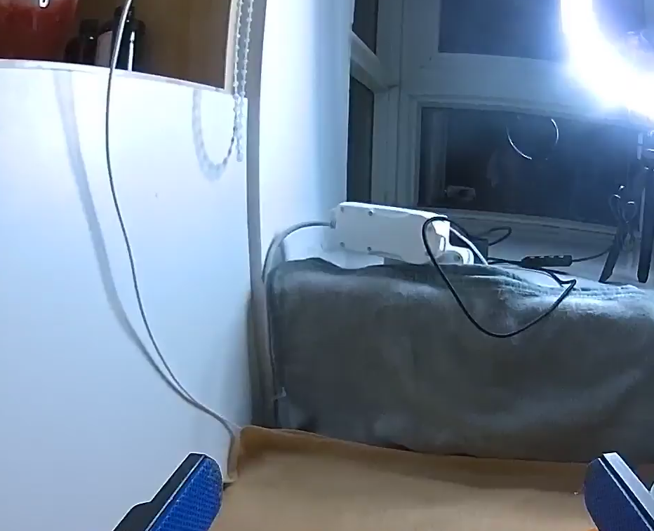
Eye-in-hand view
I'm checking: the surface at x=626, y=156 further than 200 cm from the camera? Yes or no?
No.
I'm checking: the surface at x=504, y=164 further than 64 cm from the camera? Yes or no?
Yes.
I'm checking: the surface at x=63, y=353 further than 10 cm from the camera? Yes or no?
Yes.
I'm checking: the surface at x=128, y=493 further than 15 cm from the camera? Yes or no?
Yes.
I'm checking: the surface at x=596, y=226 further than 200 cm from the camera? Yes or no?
No.
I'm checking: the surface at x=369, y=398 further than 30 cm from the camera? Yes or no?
Yes.
